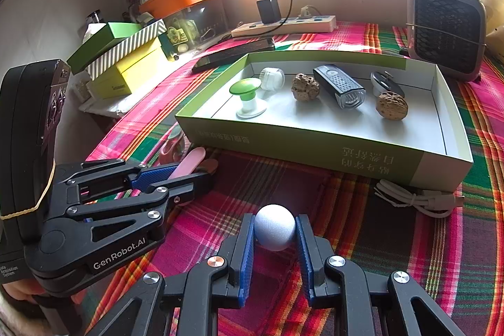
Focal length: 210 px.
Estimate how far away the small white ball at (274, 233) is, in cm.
11.6
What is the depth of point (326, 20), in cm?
36.4
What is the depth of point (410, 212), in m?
0.118
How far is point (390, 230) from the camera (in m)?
0.115
